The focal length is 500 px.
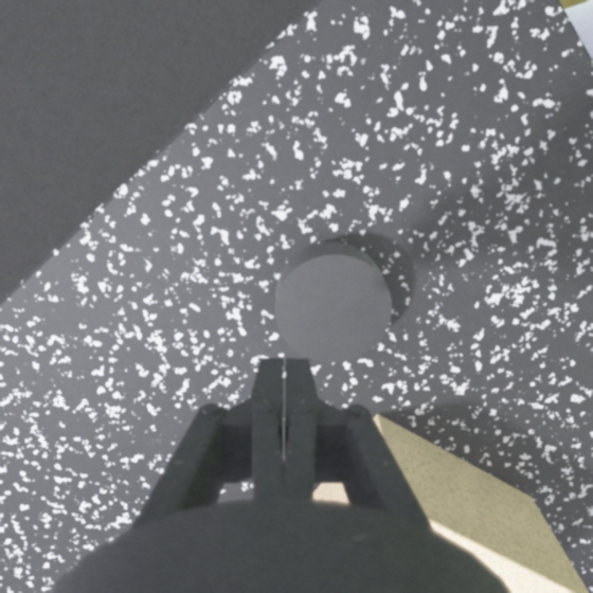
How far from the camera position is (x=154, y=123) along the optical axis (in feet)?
2.679

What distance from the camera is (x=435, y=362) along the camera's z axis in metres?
0.287

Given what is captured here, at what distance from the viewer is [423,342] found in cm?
28.2

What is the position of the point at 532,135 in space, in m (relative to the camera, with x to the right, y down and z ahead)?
(0.115, -0.078, 0.241)

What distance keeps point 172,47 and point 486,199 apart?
689 millimetres

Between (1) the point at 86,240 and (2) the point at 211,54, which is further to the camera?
(2) the point at 211,54

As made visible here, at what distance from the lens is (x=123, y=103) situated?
80.5 cm

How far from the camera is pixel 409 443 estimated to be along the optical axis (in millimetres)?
289

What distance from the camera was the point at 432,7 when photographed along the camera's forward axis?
8.70 inches

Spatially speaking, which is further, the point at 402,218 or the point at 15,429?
the point at 15,429

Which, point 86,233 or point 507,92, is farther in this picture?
point 86,233

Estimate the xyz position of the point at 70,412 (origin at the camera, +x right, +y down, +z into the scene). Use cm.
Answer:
(-13.6, 7.0, 29.8)

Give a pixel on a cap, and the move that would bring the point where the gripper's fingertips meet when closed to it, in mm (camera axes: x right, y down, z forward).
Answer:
(331, 303), offset (22, -27, 71)

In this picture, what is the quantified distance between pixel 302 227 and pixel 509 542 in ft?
0.643

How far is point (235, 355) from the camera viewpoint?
0.932 ft

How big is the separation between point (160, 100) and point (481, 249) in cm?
69.4

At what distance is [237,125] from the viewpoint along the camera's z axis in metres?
0.239

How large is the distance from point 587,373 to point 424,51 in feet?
0.665
